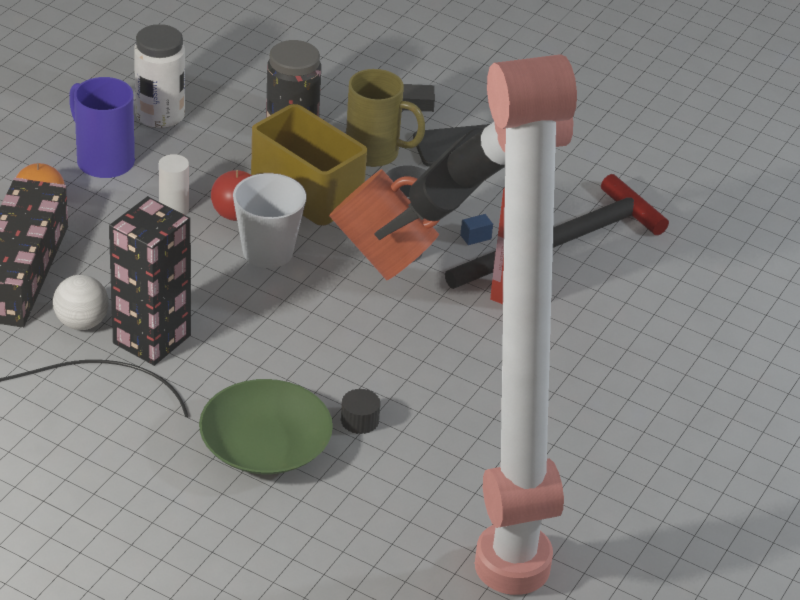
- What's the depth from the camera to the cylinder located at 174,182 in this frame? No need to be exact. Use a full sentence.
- The cylinder located at 174,182 lies at roughly 2.7 m from the camera.
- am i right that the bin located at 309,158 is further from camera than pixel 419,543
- yes
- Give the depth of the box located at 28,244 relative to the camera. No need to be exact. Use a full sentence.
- Along the camera's viewing axis, the box located at 28,244 is 2.6 m out.
